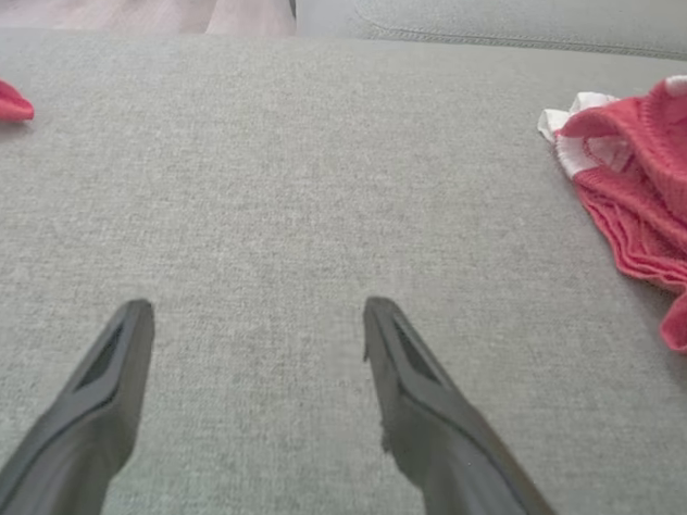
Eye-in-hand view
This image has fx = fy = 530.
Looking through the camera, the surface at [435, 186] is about 23 cm away.
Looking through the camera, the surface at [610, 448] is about 16 cm away.
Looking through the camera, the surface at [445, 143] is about 26 cm away.
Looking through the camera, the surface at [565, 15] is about 64 cm away.
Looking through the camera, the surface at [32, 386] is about 14 cm away.
